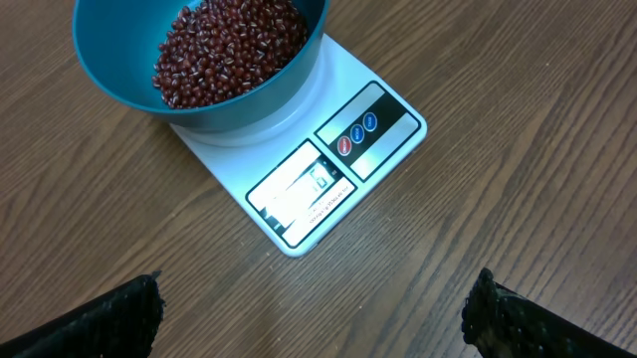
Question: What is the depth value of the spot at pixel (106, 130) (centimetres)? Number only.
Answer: 29.9

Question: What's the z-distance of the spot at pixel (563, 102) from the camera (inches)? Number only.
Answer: 10.5

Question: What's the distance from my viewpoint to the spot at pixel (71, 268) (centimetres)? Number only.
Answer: 26.3

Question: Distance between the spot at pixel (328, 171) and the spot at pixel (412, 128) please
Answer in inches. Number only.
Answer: 2.9

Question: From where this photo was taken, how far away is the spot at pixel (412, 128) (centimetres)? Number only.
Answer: 25.5

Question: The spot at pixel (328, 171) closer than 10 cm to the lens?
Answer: No

